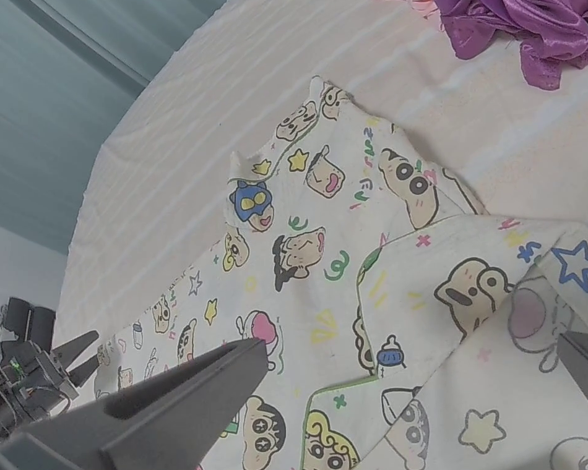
| pixel (275, 44) depth (from camera) | 46 cm. |
| depth at pixel (538, 156) | 14 cm. |
| pixel (169, 309) depth beyond pixel (470, 366) | 24 cm. |
| camera-to-pixel (283, 314) distance | 25 cm. |
| depth to pixel (358, 222) | 22 cm. |
| pixel (359, 10) depth from viewpoint | 33 cm. |
